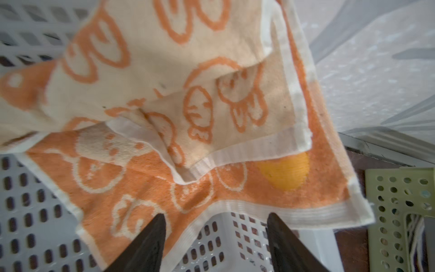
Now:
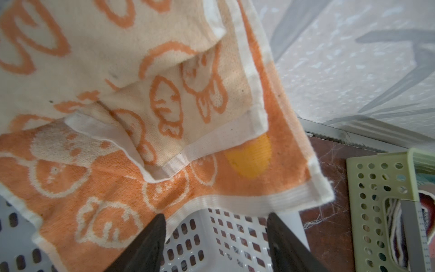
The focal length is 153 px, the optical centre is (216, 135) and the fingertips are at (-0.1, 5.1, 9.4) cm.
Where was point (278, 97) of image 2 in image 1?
[320, 115]
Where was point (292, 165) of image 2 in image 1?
[331, 183]
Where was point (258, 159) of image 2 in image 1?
[296, 173]
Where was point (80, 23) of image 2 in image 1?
[143, 40]
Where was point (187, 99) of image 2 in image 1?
[221, 107]
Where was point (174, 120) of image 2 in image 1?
[203, 125]
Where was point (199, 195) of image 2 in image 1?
[222, 198]
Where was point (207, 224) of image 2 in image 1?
[229, 227]
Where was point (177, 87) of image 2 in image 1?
[211, 95]
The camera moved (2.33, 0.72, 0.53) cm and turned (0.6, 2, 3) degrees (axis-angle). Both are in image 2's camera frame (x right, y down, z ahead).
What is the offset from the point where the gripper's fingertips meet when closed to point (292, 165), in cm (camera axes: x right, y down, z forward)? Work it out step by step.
Same point in image 1: (331, 183)
Lens distortion: small
With the camera's turn undone = (331, 183) rotated by (-0.6, -2, -3) degrees = (326, 178)
Parallax in x = 326 - 292 = 34 px
Pixels from centre = 326 - 216 = 110 px
Depth = (focal length * move right - pixels from centre * move ahead) / parallax = (153 * 2.33 - 110 * 0.53) / 34 = (356.49 - 58.3) / 34 = 298.19 / 34 = 8.8 cm
Right of the camera = (x - centre x) * depth / focal length = (292 - 216) * 8.8 / 153 = 4.4 cm
Down from the camera = (y - centre y) * depth / focal length = (165 - 135) * 8.8 / 153 = 1.7 cm
Offset = (right, down, depth) - fingertips = (4.4, 1.7, 8.8) - (-0.1, 5.1, 9.4) = (4.5, -3.4, -0.6) cm
Between the fingers? no
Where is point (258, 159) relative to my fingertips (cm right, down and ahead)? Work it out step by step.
Same point in image 1: (296, 173)
Lens distortion: small
With the camera's turn undone = (296, 173) rotated by (-0.6, -2, -3) degrees = (291, 170)
Parallax in x = 291 - 258 = 33 px
Pixels from centre = 291 - 216 = 75 px
Depth = (focal length * move right - pixels from centre * move ahead) / parallax = (153 * 2.33 - 75 * 0.53) / 33 = (356.49 - 39.75) / 33 = 316.74 / 33 = 9.6 cm
Right of the camera = (x - centre x) * depth / focal length = (258 - 216) * 9.6 / 153 = 2.6 cm
Down from the camera = (y - centre y) * depth / focal length = (159 - 135) * 9.6 / 153 = 1.5 cm
Offset = (right, down, depth) - fingertips = (2.6, 1.5, 9.6) - (-0.1, 5.1, 9.4) = (2.7, -3.6, 0.2) cm
Between the fingers? no
